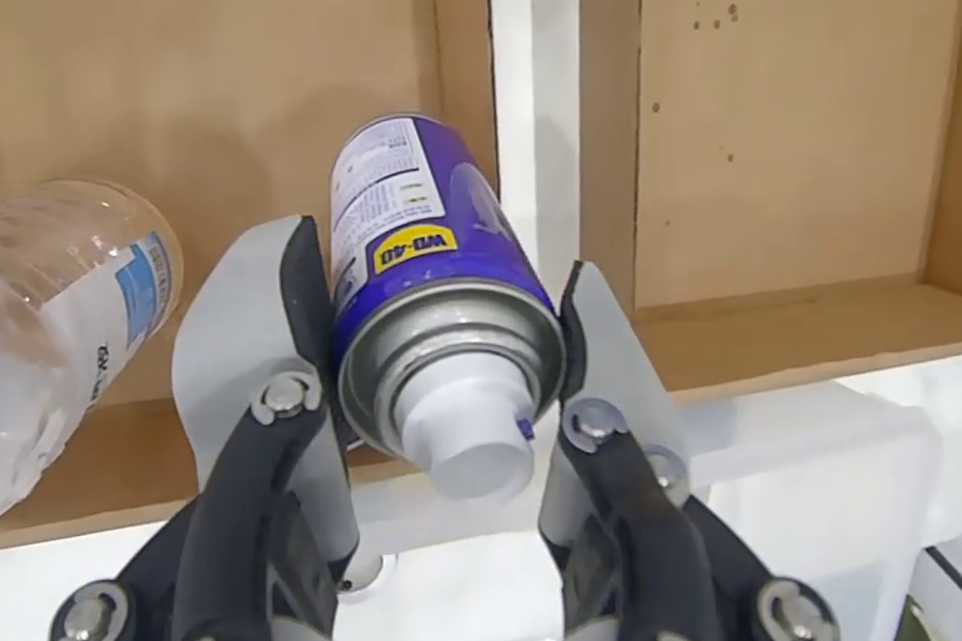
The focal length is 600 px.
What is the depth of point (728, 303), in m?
0.30
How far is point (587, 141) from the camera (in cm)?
25.6
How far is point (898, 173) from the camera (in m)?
0.30
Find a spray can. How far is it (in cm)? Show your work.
Location: (447, 331)
Edges: (337, 313), (550, 301)
Size in the image = √((550 - 337)² + (313 - 301)²) = 213 px
Physical size ≈ 4.0 cm
Depth = focal length × physical size / size in the image = 600 × 4.0 / 213 = 11.3 cm
